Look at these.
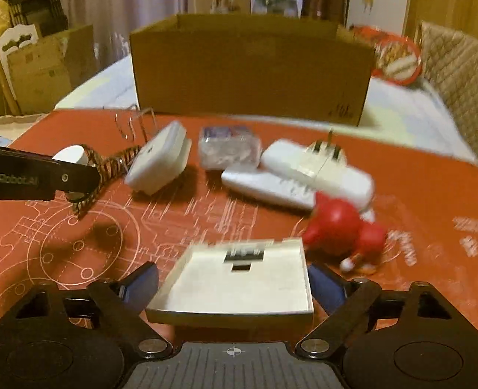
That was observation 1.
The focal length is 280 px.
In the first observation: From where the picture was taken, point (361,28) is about 21.9 in away.
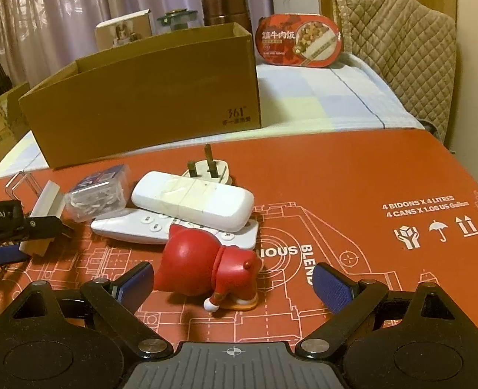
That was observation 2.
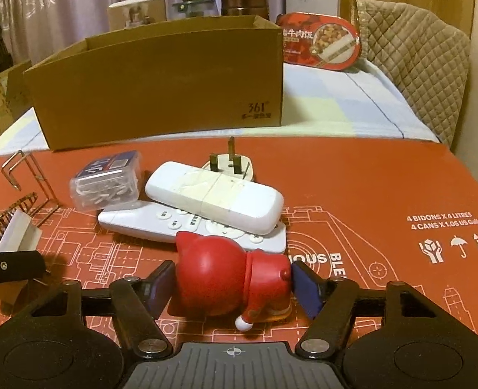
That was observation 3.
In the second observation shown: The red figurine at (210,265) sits 6.7 in from the camera.
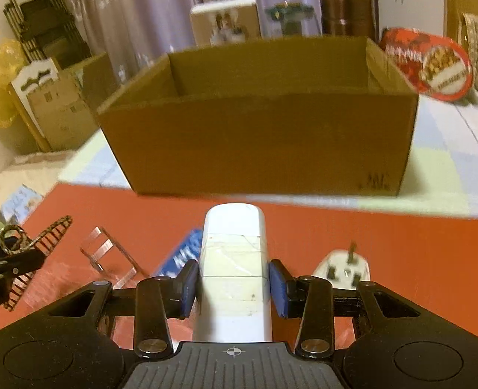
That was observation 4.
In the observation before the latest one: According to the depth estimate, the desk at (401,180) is 10.3 in from the camera.
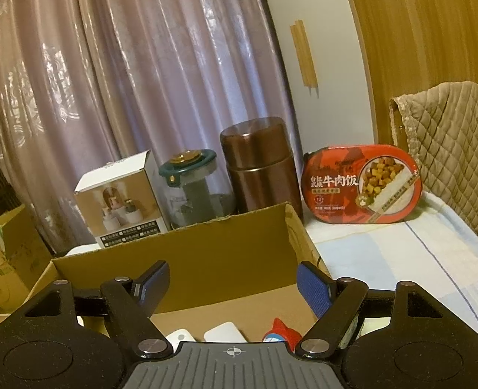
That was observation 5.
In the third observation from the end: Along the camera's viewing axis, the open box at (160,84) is 11.7 in out.
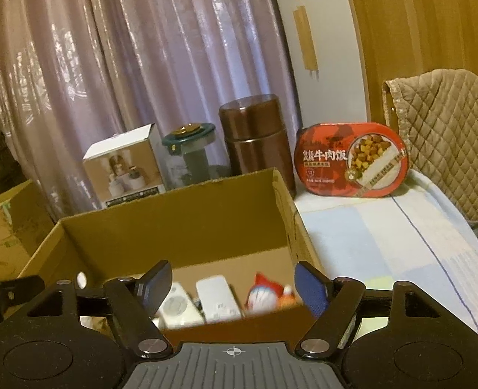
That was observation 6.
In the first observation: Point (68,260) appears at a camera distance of 7.9 in.
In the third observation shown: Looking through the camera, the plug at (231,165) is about 10.1 in away.
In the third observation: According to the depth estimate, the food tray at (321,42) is 21.2 in from the camera.
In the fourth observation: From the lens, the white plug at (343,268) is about 8.4 in away.
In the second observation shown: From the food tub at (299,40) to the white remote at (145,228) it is 21.8 in.
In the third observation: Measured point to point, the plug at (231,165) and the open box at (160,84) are 5.4 in apart.
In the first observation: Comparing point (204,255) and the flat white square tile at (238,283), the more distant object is point (204,255).
